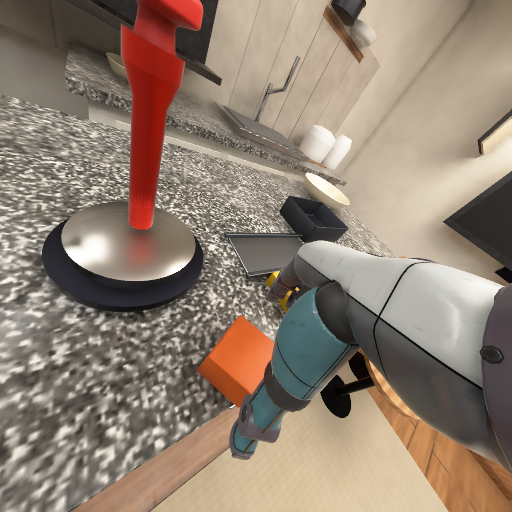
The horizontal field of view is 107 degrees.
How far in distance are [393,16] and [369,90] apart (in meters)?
0.479

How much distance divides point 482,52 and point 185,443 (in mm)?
3640

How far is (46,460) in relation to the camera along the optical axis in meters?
0.132

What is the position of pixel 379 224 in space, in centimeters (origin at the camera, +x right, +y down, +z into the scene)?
(158.2, -40.3, 241.8)

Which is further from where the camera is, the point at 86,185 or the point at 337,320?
the point at 86,185

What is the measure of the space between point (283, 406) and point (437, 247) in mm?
2711

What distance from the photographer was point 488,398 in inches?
1.71

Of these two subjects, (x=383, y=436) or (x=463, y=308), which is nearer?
(x=463, y=308)

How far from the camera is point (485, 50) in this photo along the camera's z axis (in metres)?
1.688

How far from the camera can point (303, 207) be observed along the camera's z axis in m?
0.631

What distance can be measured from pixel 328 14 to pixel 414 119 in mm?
1549

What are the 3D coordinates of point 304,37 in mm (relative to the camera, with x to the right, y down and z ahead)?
(324, -1458, 1260)

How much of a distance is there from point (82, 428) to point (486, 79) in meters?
3.193

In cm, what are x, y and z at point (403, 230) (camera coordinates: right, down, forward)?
(174.2, -30.1, 223.0)

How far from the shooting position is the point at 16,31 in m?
0.867

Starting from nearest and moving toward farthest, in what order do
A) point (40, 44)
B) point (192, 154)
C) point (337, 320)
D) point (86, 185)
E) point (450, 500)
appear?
point (337, 320) < point (86, 185) < point (192, 154) < point (40, 44) < point (450, 500)

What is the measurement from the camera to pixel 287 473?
0.877 meters

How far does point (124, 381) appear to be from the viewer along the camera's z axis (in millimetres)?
176

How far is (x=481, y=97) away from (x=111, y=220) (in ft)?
9.937

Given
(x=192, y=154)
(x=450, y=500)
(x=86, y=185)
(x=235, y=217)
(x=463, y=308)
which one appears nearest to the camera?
(x=463, y=308)

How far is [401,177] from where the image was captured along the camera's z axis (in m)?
2.213

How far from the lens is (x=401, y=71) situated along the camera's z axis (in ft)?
6.362

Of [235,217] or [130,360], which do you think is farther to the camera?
[235,217]
